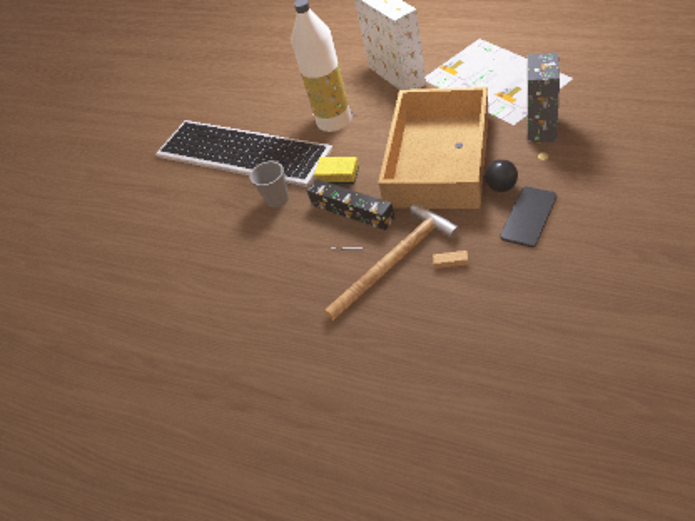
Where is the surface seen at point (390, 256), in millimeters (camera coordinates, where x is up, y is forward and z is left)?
(9, 1227, -82)

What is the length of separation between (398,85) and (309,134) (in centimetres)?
25.4

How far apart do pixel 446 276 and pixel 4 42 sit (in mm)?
1817

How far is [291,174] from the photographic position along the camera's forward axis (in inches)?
56.97

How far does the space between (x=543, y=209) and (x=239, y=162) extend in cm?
70.2

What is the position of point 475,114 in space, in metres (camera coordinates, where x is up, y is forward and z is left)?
(0.339, 1.464, -0.296)

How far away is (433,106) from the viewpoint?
57.86 inches

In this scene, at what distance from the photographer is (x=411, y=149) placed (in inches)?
56.57

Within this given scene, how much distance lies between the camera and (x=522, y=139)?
1389mm

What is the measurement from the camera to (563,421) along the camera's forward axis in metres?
0.982

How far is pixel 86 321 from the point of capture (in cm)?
131.8

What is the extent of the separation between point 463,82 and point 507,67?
0.116 meters

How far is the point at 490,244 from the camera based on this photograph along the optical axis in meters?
1.226

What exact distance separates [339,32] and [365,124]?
0.430m

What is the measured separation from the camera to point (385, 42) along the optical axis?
1511 mm

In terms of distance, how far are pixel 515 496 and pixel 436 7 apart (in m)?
1.367

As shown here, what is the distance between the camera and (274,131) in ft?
5.199

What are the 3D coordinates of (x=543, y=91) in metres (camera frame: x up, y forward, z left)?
(0.342, 1.266, -0.395)
